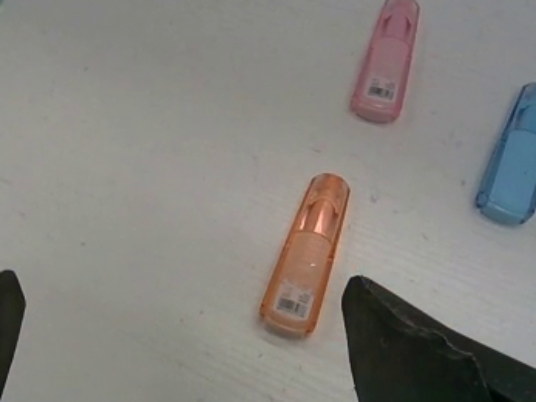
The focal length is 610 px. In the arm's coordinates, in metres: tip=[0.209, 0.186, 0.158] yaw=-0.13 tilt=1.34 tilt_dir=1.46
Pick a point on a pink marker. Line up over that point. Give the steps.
Pink marker: at (379, 95)
Going straight down, the gripper lands at: (214, 395)
Error right in the picture ~ 0.089 m
Error up in the picture ~ 0.152 m
Picture right, in the arm's axes = (cos(yaw), sin(yaw)) = (cos(-0.13), sin(-0.13)) = (0.992, -0.130)
Picture up, in the arm's axes = (-sin(yaw), cos(yaw)) = (0.130, 0.992)
Move = error right * picture right + error up * picture up = 0.089 * (0.992, -0.130) + 0.152 * (0.130, 0.992) = (0.108, 0.139) m
Goal = tip + move = (0.209, 0.186) + (0.108, 0.139) = (0.317, 0.325) m
Length of the move = sqrt(0.108**2 + 0.139**2) = 0.176 m
Lined up before the move (within 0.02 m)? 0.176 >= 0.02, so no
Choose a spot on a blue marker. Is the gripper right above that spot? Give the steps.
Blue marker: at (516, 169)
Going straight down, the gripper lands at: (214, 395)
Error right in the picture ~ 0.152 m
Error up in the picture ~ 0.106 m
Picture right, in the arm's axes = (cos(yaw), sin(yaw)) = (cos(-0.13), sin(-0.13)) = (0.992, -0.130)
Picture up, in the arm's axes = (-sin(yaw), cos(yaw)) = (0.130, 0.992)
Move = error right * picture right + error up * picture up = 0.152 * (0.992, -0.130) + 0.106 * (0.130, 0.992) = (0.165, 0.085) m
Goal = tip + move = (0.209, 0.186) + (0.165, 0.085) = (0.374, 0.271) m
Length of the move = sqrt(0.165**2 + 0.085**2) = 0.186 m
Lined up (within 0.02 m)? 0.186 >= 0.02, so no
